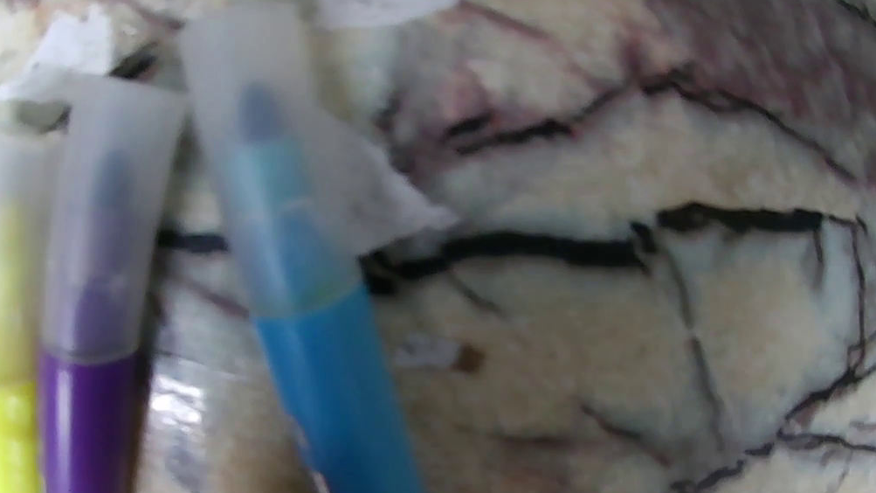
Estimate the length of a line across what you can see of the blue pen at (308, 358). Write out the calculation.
Real span ≈ 1.4 cm
Edges: (270, 369), (379, 339)
Span in the image = √((379 − 270)² + (369 − 339)²) = 113 px
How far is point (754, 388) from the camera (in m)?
0.090
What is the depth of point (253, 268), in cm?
6.7
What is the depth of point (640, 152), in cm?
7.9
